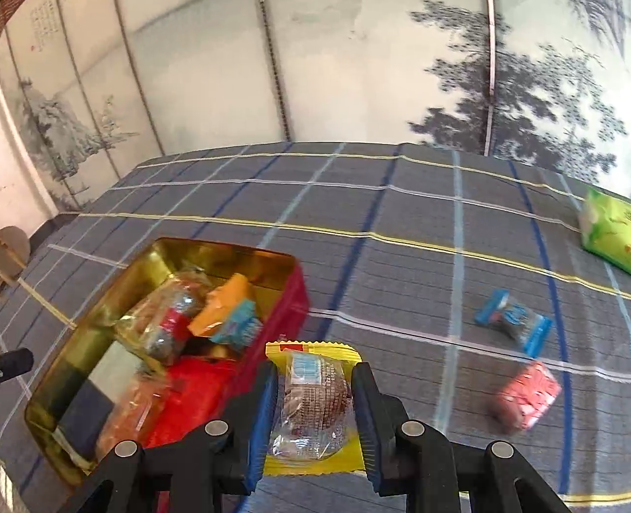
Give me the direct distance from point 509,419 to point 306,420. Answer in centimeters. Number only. 14.6
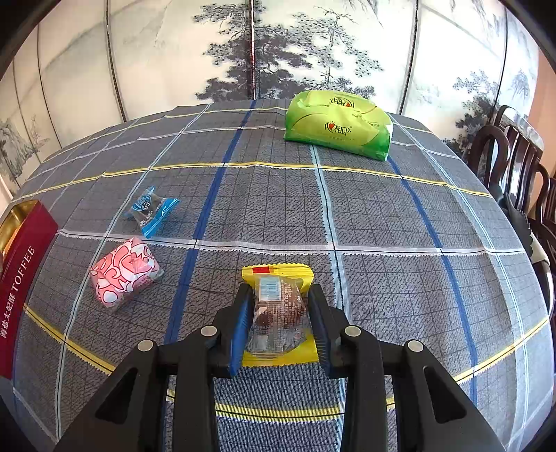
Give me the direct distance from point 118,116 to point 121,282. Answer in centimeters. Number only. 80.1
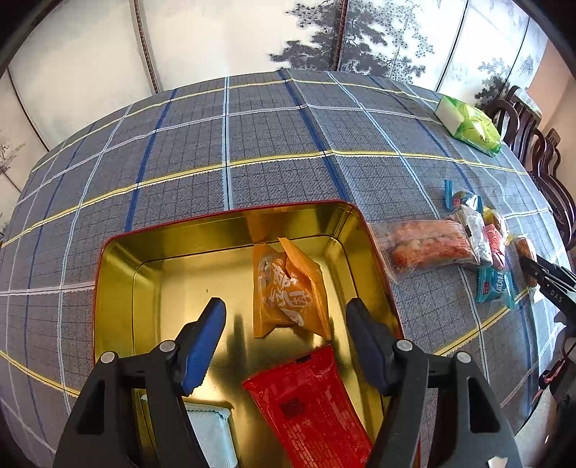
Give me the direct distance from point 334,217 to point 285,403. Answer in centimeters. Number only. 12.5
